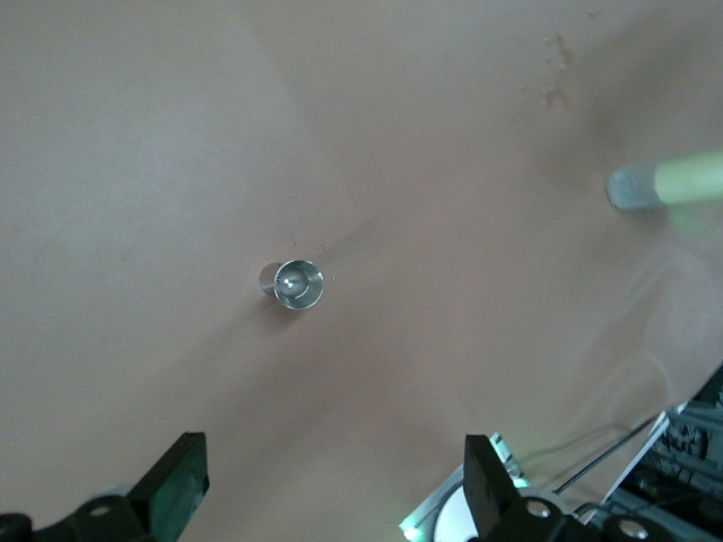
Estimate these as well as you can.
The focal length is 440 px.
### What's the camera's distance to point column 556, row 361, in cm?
around 70.6 centimeters

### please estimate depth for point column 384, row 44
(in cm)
around 56.8 centimeters

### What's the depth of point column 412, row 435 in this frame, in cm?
around 60.2 centimeters

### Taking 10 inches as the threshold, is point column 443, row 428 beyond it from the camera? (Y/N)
Y

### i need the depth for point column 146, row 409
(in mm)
around 467 millimeters

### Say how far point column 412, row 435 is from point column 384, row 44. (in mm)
around 525 millimeters

